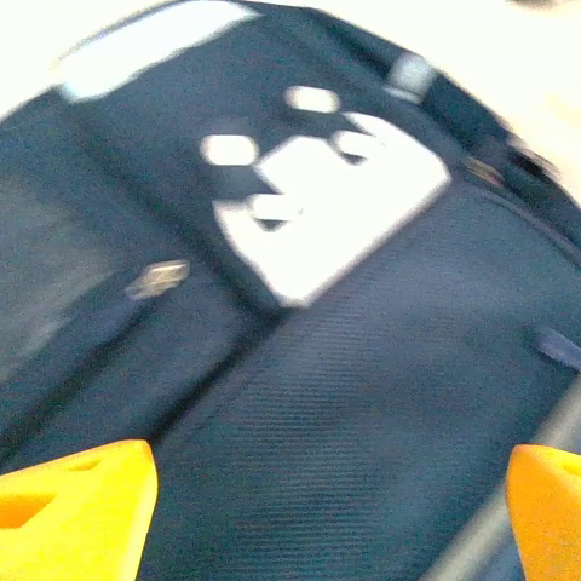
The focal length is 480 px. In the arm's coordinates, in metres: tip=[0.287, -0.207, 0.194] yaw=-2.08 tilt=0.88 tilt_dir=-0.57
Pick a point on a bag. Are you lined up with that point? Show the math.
Bag: pixel (256, 248)
Spot straight below the gripper: (312, 487)
Error right in the picture ≈ -0.027 m
Error up in the picture ≈ 0.097 m
Picture right, in the arm's axes = (cos(yaw), sin(yaw)) = (cos(-2.08), sin(-2.08)) = (-0.487, -0.873)
Picture up, in the arm's axes = (-sin(yaw), cos(yaw)) = (0.873, -0.487)
Move = error right × picture right + error up × picture up = -0.027 × (-0.487, -0.873) + 0.097 × (0.873, -0.487) = (0.098, -0.024) m
Goal = tip + move = (0.287, -0.207) + (0.098, -0.024) = (0.385, -0.231) m
Distance to move = √(0.098² + (-0.024)²) = 0.101 m
Lined up (within 0.02 m)? 0.101 ≥ 0.02, so no
